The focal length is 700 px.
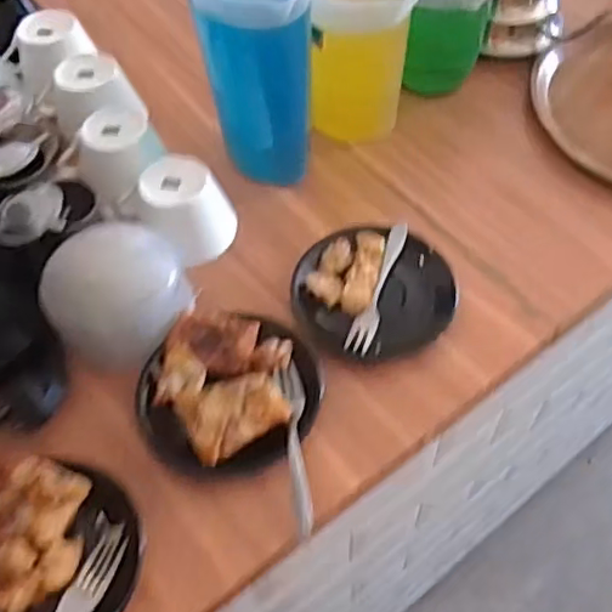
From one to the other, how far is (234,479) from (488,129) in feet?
1.524

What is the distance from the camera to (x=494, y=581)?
4.476 feet

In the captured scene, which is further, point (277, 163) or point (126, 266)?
point (277, 163)

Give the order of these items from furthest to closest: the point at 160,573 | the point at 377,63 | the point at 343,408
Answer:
the point at 377,63 → the point at 343,408 → the point at 160,573

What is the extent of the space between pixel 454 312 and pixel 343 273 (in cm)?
10.3

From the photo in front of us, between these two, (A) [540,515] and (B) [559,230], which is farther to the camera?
(A) [540,515]

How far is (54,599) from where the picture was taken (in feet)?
1.566

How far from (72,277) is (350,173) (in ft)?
0.948

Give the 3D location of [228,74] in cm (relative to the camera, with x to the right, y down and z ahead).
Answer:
(-6.6, -20.0, 60.7)

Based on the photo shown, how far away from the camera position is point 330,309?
59.8 centimetres

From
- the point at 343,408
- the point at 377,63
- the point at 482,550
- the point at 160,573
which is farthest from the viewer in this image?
the point at 482,550

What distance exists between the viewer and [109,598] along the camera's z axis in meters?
0.474

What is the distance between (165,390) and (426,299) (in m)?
0.228

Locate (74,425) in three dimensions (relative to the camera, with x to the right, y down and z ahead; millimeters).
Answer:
(-181, 94, 562)

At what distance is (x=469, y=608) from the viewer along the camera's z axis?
4.383 feet

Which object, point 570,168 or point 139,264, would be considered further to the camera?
point 570,168

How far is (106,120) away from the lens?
0.672 metres

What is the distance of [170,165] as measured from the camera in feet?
2.048

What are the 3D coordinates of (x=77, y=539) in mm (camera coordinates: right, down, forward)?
(-158, 162, 496)

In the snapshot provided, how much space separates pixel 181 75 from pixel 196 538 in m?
0.534

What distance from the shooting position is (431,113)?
2.496 ft

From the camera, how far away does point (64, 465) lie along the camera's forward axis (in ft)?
1.689

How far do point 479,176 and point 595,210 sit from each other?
120 mm
